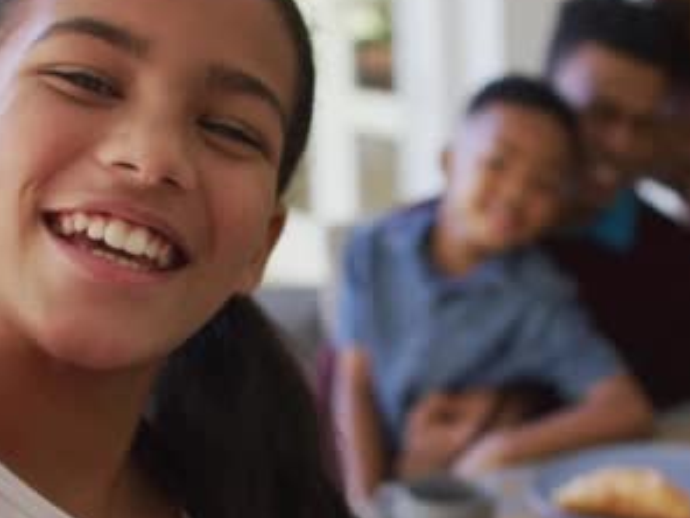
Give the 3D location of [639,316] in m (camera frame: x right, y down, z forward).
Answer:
(0.44, 0.08, 2.08)

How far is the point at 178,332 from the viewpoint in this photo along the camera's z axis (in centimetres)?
76

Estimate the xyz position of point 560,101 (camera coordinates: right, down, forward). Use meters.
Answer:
(0.29, -0.21, 1.89)

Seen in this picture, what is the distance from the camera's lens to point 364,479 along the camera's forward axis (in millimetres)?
1877

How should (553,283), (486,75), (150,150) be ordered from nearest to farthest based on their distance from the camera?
(150,150) < (553,283) < (486,75)

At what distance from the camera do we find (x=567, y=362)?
181 centimetres

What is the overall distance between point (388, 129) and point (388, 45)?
200mm

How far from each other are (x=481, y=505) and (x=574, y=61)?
919 millimetres

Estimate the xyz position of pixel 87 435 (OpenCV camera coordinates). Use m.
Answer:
(-0.15, 0.10, 0.82)

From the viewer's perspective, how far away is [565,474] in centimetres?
156

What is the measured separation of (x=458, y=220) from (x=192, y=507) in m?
0.96

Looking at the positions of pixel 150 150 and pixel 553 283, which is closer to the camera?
pixel 150 150

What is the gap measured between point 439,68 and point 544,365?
45.5 inches

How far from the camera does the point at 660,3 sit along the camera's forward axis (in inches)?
84.7

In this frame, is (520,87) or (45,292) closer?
(45,292)

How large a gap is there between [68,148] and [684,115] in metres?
1.56

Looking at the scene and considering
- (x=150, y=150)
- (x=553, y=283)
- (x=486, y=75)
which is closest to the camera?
(x=150, y=150)

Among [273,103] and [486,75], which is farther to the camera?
[486,75]

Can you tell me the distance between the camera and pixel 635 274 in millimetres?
2059

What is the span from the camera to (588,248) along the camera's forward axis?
203cm

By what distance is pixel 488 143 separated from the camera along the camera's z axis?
1.81m

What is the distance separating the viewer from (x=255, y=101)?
2.54ft

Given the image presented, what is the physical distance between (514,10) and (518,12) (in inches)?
0.4
